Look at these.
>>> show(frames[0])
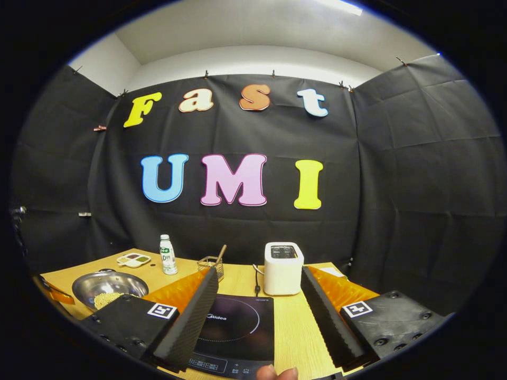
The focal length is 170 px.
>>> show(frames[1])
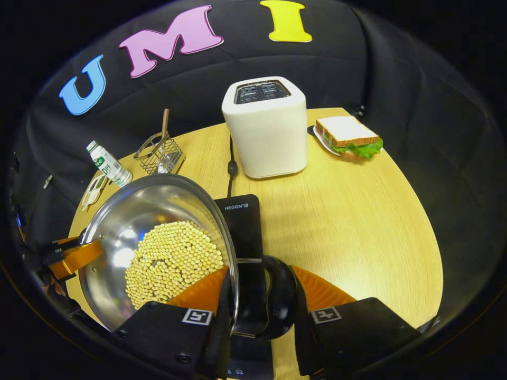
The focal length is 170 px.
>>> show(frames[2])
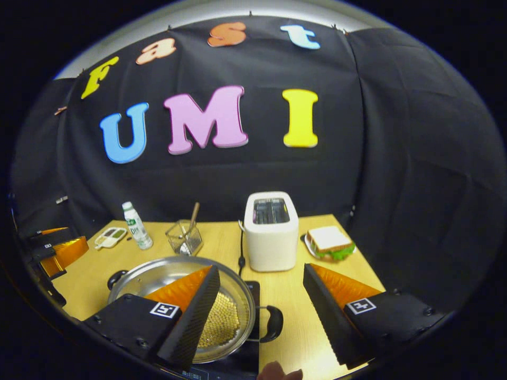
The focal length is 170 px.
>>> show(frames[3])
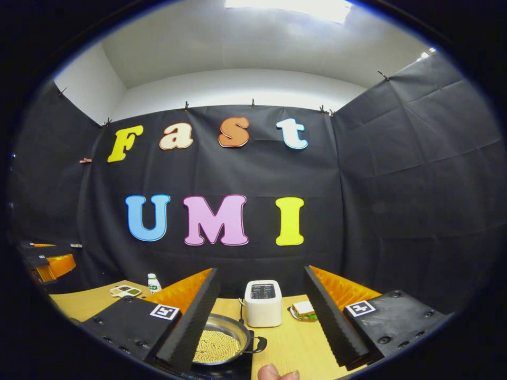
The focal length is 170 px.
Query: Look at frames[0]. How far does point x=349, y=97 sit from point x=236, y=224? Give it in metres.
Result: 1.388 metres
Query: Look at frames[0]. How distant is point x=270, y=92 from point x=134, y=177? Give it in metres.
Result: 1.125 metres
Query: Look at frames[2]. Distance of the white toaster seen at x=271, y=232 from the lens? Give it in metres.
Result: 0.360 metres
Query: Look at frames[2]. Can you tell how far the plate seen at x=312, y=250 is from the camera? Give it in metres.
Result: 0.457 metres
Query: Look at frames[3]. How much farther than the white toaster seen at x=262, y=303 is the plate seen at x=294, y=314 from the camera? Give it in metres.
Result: 0.069 metres
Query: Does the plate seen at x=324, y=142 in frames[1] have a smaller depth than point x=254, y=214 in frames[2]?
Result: yes
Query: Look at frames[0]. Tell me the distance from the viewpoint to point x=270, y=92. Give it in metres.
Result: 1.023 metres
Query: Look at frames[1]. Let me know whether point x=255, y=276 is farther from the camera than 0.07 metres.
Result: yes
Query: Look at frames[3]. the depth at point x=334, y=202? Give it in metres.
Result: 1.012 metres
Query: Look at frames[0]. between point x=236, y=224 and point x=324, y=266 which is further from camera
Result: point x=236, y=224
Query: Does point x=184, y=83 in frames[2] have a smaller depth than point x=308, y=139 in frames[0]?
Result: yes
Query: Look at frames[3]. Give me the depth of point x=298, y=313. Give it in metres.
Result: 0.472 metres
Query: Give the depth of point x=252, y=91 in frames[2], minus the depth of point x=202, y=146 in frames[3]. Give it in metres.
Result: -0.413 metres
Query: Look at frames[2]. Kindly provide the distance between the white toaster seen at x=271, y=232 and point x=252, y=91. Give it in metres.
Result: 0.663 metres
